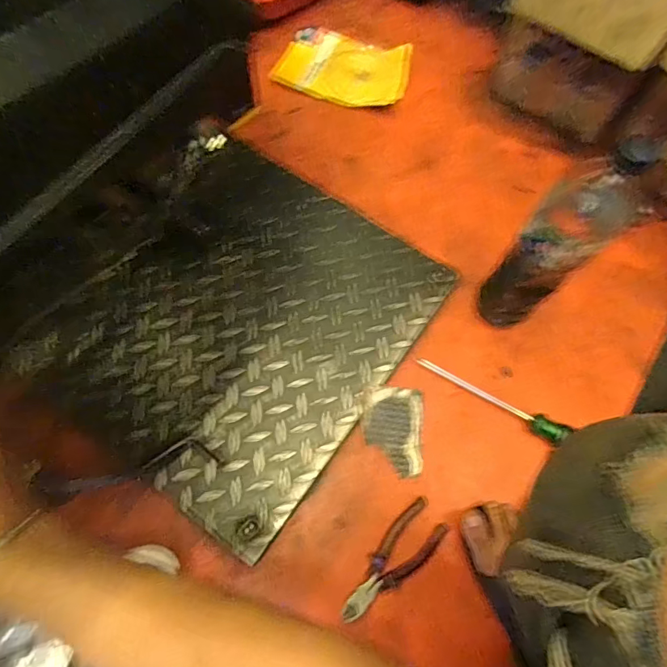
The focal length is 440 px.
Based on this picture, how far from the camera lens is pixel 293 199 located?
28.96 inches

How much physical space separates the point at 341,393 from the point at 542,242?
12.27 inches

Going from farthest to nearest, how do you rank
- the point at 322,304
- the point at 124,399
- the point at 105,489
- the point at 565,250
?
1. the point at 322,304
2. the point at 124,399
3. the point at 105,489
4. the point at 565,250

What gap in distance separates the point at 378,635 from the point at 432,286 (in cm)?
46.3

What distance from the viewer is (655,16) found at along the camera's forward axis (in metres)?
0.602

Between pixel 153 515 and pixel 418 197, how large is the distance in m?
0.619

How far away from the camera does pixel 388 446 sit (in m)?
0.582

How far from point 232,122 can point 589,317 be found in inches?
26.79

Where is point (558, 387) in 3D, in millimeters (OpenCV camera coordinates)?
(320, 77, 622)

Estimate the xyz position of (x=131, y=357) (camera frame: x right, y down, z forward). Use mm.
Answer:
(-283, 34, 612)

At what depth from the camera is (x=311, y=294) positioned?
0.664 metres

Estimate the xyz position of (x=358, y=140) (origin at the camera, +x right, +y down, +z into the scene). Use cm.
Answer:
(4.6, -35.3, 80.2)

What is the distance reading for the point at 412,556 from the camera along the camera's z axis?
1.706 feet

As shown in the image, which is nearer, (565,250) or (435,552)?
(565,250)

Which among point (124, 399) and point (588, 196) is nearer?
point (588, 196)

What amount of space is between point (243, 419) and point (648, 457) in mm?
489

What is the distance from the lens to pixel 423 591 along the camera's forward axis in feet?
1.689

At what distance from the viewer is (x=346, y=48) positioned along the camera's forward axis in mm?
880

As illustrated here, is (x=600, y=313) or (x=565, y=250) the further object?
(x=600, y=313)

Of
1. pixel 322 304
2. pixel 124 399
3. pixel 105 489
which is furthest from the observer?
pixel 322 304

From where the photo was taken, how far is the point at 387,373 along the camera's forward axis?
2.028 ft

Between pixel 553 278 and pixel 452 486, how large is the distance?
0.285 metres

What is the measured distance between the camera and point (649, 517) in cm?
15.1
